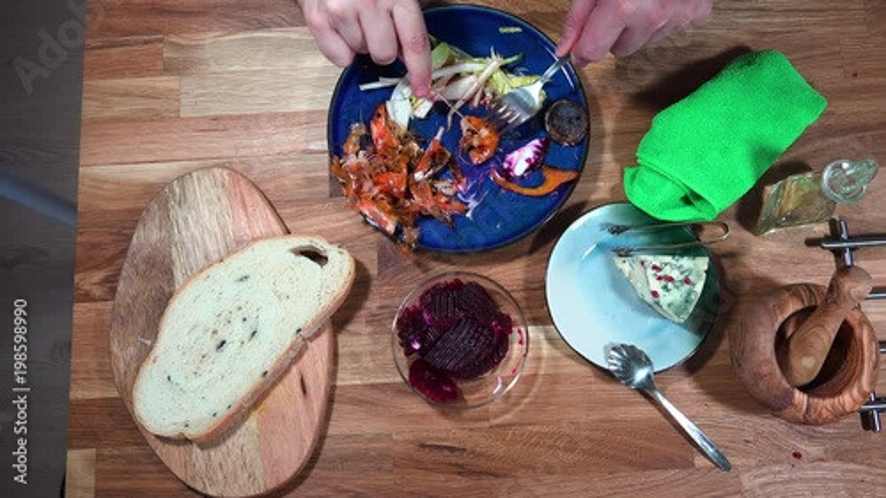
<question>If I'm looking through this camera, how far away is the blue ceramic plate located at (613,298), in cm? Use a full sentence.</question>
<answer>The estimated depth of the blue ceramic plate located at (613,298) from the camera is 105.7 centimeters.</answer>
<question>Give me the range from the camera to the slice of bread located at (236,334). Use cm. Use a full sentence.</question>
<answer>From where the picture was taken, the slice of bread located at (236,334) is about 107.5 centimeters away.</answer>
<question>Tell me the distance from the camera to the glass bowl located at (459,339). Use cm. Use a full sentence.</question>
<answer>The distance between the lens and the glass bowl located at (459,339) is 103.0 centimeters.</answer>
